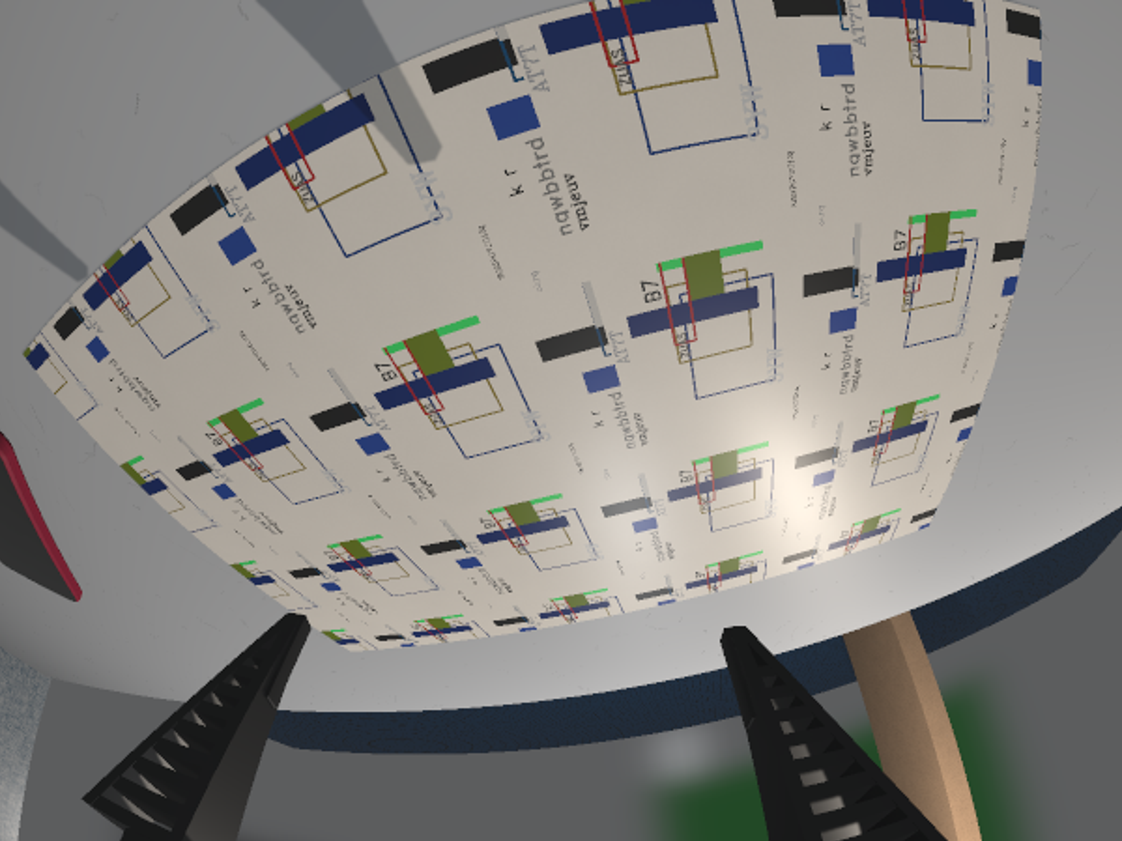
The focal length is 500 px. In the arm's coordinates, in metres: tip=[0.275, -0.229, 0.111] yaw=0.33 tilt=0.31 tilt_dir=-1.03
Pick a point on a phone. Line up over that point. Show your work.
Phone: pixel (14, 507)
Where the gripper would land: (508, 450)
Error right in the image ≈ -0.242 m
Error up in the image ≈ -0.019 m
Image right, in the arm's axes = (cos(yaw), sin(yaw)) = (cos(0.33), sin(0.33)) = (0.946, 0.324)
Image up, in the arm's axes = (-sin(yaw), cos(yaw)) = (-0.324, 0.946)
Move = error right * image right + error up * image up = -0.242 * (0.946, 0.324) + (-0.019) * (-0.324, 0.946) = (-0.223, -0.096) m
Goal = tip + move = (0.275, -0.229) + (-0.223, -0.096) = (0.052, -0.325) m
Distance to move = sqrt((-0.223)^2 + (-0.096)^2) = 0.243 m
Already lined up (within 0.02 m)? 0.243 >= 0.02, so no
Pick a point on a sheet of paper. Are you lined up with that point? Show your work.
Sheet of paper: pixel (578, 313)
Where the gripper would land: (508, 450)
Error right in the image ≈ 0.017 m
Error up in the image ≈ 0.042 m
Image right, in the arm's axes = (cos(yaw), sin(yaw)) = (cos(0.33), sin(0.33)) = (0.946, 0.324)
Image up, in the arm's axes = (-sin(yaw), cos(yaw)) = (-0.324, 0.946)
Move = error right * image right + error up * image up = 0.017 * (0.946, 0.324) + 0.042 * (-0.324, 0.946) = (0.002, 0.045) m
Goal = tip + move = (0.275, -0.229) + (0.002, 0.045) = (0.277, -0.184) m
Distance to move = sqrt(0.002^2 + 0.045^2) = 0.045 m
Lined up (within 0.02 m)? 0.045 >= 0.02, so no
